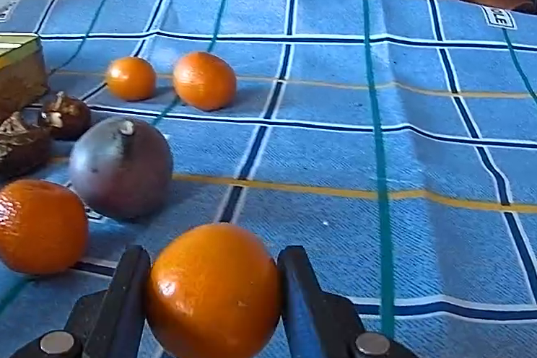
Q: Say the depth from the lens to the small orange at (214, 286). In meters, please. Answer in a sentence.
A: Measured from the camera, the small orange at (214, 286) is 0.096 meters away.
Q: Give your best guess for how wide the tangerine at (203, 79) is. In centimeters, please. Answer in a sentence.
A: For the tangerine at (203, 79), the width is 4.9 centimeters.
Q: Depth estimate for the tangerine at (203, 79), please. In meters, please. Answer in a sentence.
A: In this image, the depth of the tangerine at (203, 79) is roughly 0.316 meters.
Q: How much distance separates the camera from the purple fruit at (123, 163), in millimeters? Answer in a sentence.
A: The distance between the lens and the purple fruit at (123, 163) is 196 millimeters.
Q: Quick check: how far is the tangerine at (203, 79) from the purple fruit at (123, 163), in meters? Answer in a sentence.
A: The tangerine at (203, 79) and the purple fruit at (123, 163) are 0.136 meters apart.
